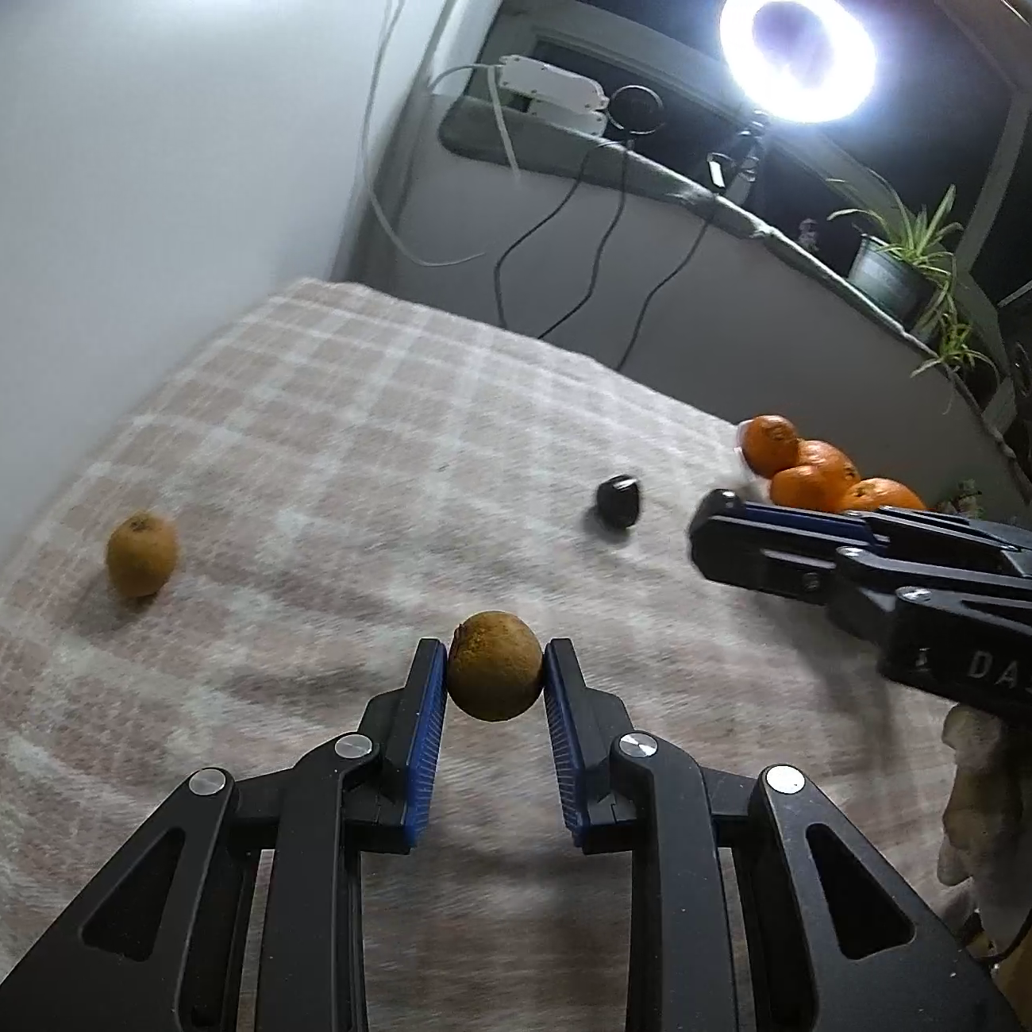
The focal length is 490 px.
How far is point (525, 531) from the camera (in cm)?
21.3
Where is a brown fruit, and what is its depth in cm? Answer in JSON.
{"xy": [494, 664], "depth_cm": 11.0}
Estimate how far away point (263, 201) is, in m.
0.258
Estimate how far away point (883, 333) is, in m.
0.540
